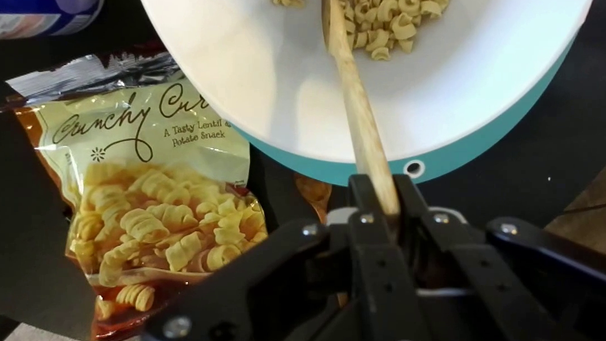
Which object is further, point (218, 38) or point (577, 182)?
point (577, 182)

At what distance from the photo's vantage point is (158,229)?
0.407 meters

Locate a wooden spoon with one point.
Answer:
(361, 115)

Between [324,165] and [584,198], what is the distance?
4.438 ft

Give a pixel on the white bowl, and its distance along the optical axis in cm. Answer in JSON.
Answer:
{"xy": [480, 65], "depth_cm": 29.4}

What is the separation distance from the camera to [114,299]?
1.358 feet

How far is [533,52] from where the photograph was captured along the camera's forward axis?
0.270m

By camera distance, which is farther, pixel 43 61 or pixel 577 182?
pixel 577 182

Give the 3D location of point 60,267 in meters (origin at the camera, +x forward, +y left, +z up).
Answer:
(0.501, 0.293, -0.118)

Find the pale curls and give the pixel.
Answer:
(396, 15)

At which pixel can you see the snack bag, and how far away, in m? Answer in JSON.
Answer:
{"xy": [158, 187], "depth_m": 0.400}

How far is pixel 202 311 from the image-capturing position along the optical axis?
89 millimetres

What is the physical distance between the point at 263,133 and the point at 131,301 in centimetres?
26.7

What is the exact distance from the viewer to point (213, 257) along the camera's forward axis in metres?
0.448

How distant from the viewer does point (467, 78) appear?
29.6 cm

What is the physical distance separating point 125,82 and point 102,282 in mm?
195

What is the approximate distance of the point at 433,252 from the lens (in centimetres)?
11.9

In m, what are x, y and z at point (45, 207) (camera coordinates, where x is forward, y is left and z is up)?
(0.472, 0.294, -0.042)

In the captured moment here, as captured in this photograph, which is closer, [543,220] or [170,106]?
[170,106]

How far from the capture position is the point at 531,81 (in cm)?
26.2

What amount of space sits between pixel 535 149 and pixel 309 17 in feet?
0.952
